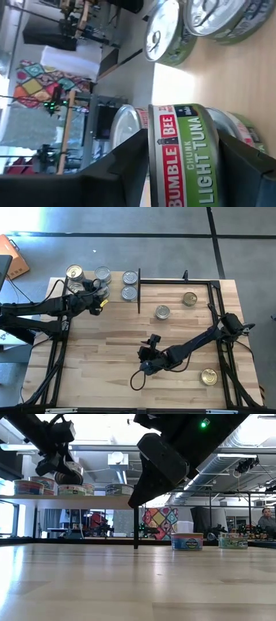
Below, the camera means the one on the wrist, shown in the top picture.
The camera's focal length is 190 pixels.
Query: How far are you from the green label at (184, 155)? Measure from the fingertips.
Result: around 1.3 inches
